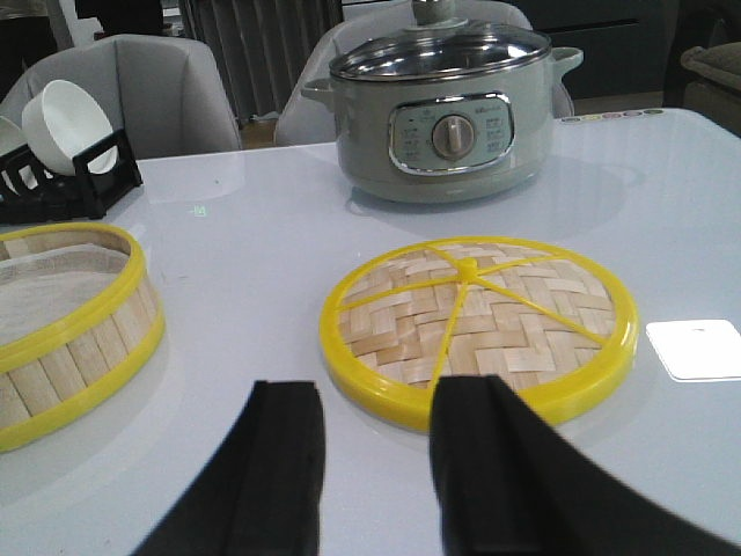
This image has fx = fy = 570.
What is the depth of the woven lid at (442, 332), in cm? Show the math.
True span ≈ 20.6 cm
Opposite edges: (322, 339), (635, 323)
Span in pixels = sqrt((635 - 322)^2 + (339 - 323)^2) = 313 px
Distance = focal length * true span / span in pixels = 570 * 20.6 / 313 = 37.5 cm
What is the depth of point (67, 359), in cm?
37.2
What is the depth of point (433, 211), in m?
0.61
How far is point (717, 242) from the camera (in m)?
0.49
